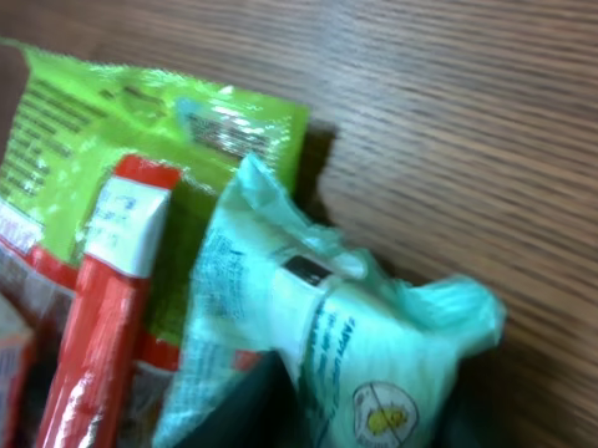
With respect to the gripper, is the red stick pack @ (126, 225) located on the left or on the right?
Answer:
left
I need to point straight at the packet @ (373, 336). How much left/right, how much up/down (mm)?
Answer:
4 millimeters to the right, 23 millimeters up
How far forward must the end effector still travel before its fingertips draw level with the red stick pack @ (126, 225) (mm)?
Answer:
30 millimeters
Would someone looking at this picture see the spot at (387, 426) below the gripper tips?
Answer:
yes
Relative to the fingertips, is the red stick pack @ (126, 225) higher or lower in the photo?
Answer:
higher
